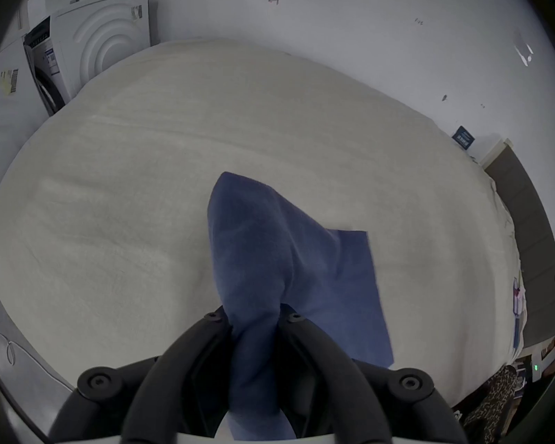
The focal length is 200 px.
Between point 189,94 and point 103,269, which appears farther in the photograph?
point 189,94

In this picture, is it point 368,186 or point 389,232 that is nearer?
point 389,232

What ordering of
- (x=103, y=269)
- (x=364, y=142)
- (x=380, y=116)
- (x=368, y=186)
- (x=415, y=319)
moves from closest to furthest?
1. (x=103, y=269)
2. (x=415, y=319)
3. (x=368, y=186)
4. (x=364, y=142)
5. (x=380, y=116)

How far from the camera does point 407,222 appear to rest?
0.31 metres

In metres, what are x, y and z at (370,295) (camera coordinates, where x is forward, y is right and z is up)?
(0.227, 0.123, -0.095)

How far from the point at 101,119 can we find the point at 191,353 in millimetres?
460

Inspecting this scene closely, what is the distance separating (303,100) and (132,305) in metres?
0.51

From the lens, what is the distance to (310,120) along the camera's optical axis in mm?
370

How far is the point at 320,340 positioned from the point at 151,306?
175mm

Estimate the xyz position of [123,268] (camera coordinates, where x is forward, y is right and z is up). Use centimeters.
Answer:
(16.7, -16.8, -5.2)

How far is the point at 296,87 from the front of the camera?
44.7cm

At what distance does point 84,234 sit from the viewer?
16.5 cm

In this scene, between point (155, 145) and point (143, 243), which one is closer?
point (143, 243)

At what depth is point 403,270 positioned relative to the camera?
26.0 centimetres

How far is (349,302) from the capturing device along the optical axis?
214 mm

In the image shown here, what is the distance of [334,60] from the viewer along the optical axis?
0.71m

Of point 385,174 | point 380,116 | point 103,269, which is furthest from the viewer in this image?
point 380,116

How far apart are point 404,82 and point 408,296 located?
40.72 inches

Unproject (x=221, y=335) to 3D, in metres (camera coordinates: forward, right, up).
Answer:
(0.074, -0.024, -0.050)

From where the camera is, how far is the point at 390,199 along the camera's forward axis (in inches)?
12.58

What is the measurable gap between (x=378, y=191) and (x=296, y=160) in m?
0.16

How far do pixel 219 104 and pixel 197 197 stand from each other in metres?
0.22

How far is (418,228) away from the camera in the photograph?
0.31m
